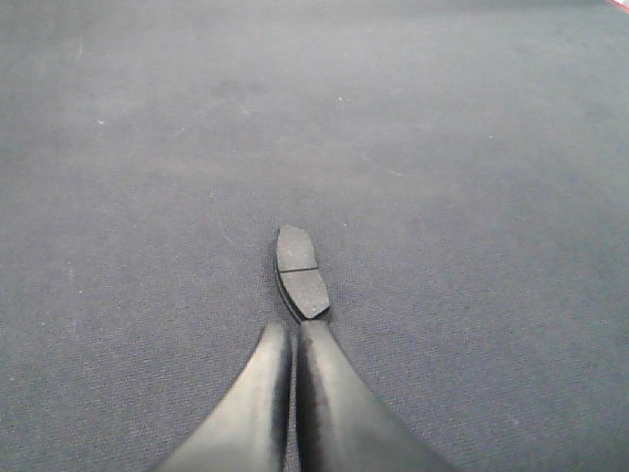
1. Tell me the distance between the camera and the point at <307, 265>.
Maybe 44.6 centimeters.
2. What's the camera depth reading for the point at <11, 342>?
Roughly 38.0 centimeters from the viewpoint.
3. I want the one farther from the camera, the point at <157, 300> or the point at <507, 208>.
Looks like the point at <507, 208>.
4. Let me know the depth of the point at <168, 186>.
About 51.5 centimeters.
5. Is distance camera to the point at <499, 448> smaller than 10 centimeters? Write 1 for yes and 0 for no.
0
